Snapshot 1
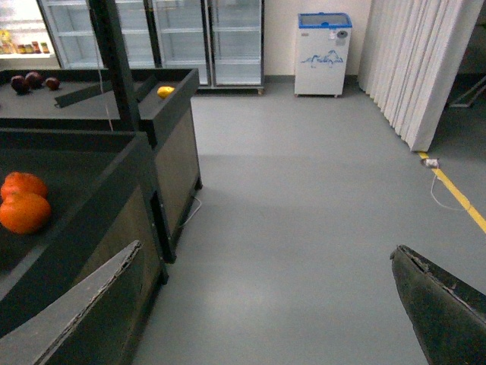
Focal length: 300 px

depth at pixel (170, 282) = 129.7cm
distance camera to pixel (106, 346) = 7.8cm
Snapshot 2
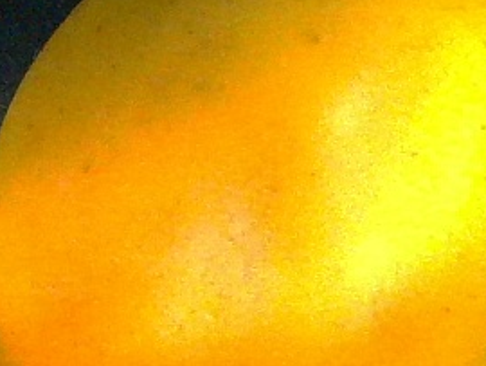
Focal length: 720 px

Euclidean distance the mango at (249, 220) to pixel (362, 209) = 1.0cm
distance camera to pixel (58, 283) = 6.8cm
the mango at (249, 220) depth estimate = 6.5cm
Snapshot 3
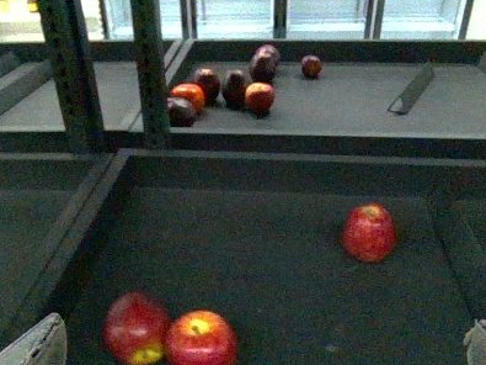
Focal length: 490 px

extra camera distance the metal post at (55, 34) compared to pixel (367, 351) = 23.2cm
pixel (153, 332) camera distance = 56.9cm
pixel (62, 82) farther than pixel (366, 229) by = 14.0cm
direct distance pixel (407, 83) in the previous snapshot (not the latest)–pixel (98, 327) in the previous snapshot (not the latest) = 3.6cm
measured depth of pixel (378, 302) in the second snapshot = 6.7cm
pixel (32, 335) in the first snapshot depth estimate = 6.1cm
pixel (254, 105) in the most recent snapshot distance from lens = 119.6cm
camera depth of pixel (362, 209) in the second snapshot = 6.6cm
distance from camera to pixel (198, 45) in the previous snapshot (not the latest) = 6.6cm
